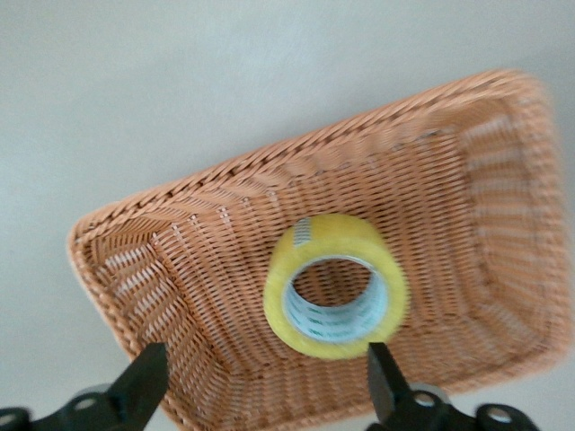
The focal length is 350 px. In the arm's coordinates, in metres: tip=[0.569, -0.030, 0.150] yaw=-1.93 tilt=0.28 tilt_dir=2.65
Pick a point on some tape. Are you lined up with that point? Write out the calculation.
Tape: pixel (337, 285)
Going straight down, the gripper lands at: (281, 250)
Error right in the image ≈ 0.047 m
Error up in the image ≈ -0.058 m
Image right, in the arm's axes = (cos(yaw), sin(yaw)) = (cos(-1.93), sin(-1.93)) = (-0.352, -0.936)
Image up, in the arm's axes = (-sin(yaw), cos(yaw)) = (0.936, -0.352)
Move = error right × image right + error up × image up = 0.047 × (-0.352, -0.936) + (-0.058) × (0.936, -0.352) = (-0.071, -0.024) m
New position = tip + move = (0.569, -0.030) + (-0.071, -0.024) = (0.498, -0.054) m
Length of the move = √((-0.071)² + (-0.024)²) = 0.075 m
Lined up (within 0.02 m)? 0.075 ≥ 0.02, so no
